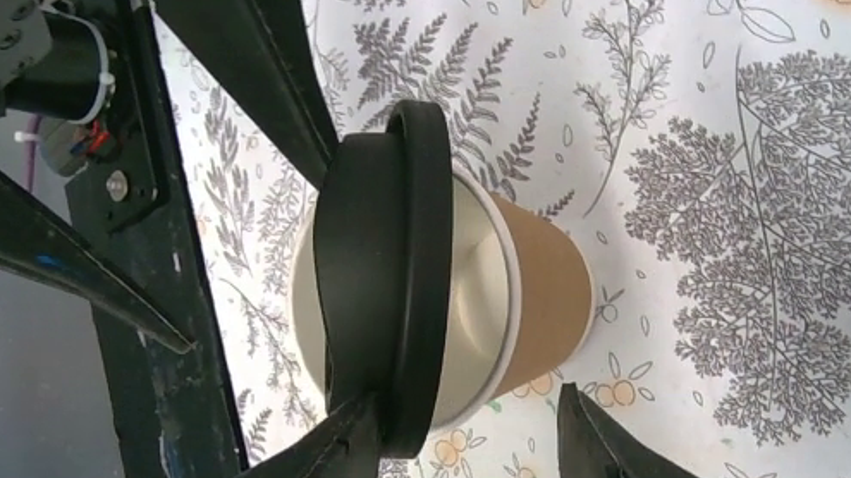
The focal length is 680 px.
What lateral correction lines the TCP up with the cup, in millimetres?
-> Right 14 mm.
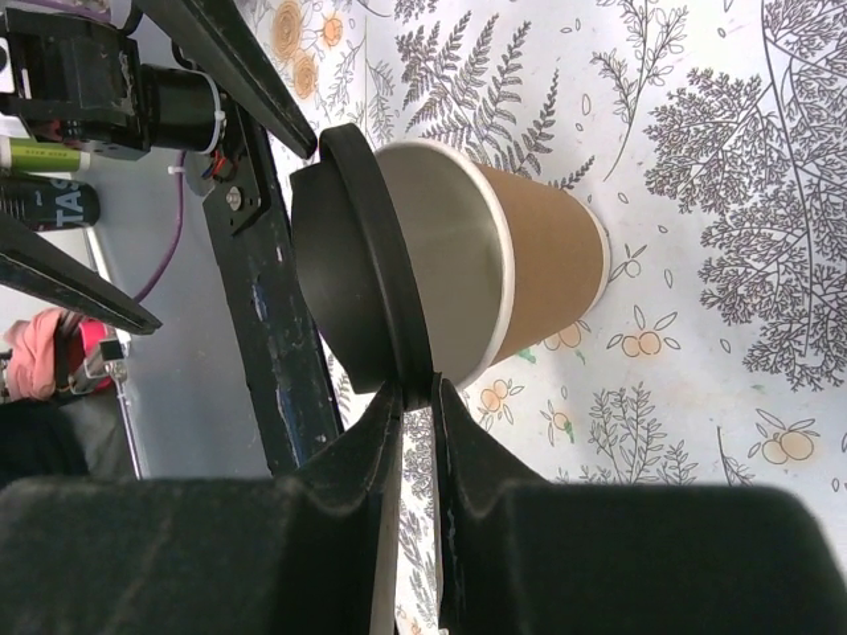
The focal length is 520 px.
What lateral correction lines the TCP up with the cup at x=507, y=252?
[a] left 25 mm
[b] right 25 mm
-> [b]
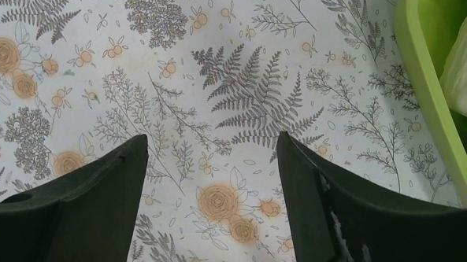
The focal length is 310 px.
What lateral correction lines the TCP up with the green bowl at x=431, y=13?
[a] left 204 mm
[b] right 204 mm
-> [b]
